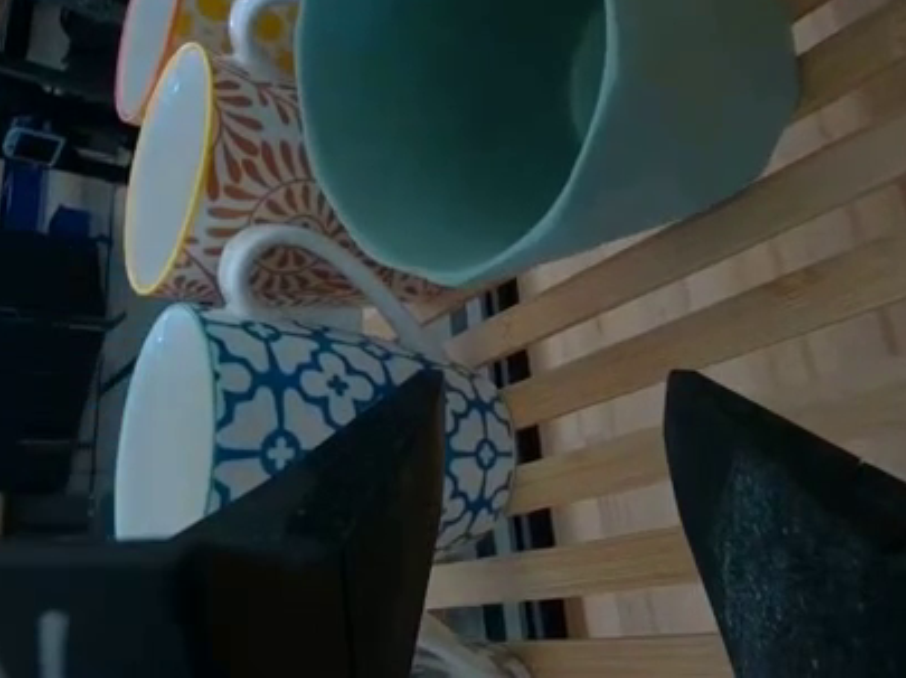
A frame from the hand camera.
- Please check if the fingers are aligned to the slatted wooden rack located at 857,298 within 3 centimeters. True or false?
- false
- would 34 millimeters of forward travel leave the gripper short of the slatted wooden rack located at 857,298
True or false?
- true
